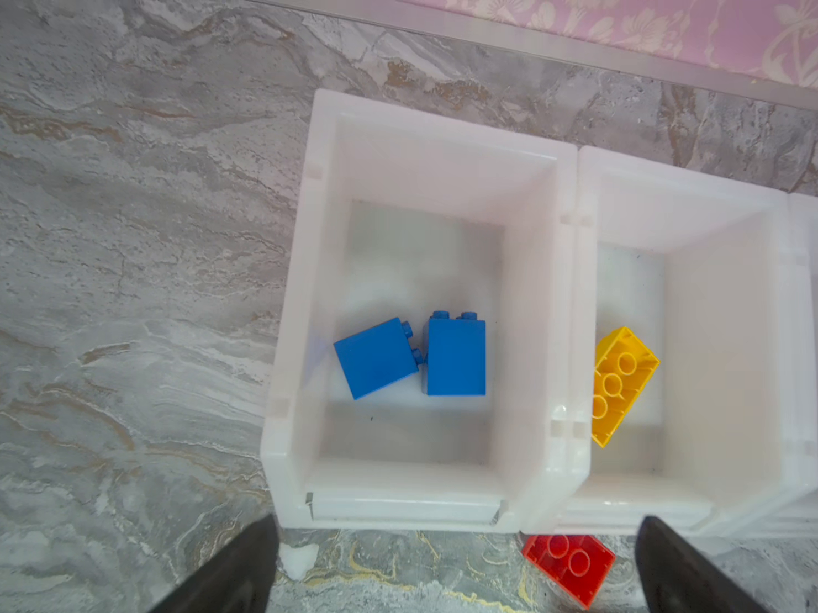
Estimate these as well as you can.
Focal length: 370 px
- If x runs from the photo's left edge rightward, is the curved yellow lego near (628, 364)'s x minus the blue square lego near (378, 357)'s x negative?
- no
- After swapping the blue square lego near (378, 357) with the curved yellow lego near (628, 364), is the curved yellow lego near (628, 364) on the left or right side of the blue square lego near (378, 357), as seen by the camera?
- left
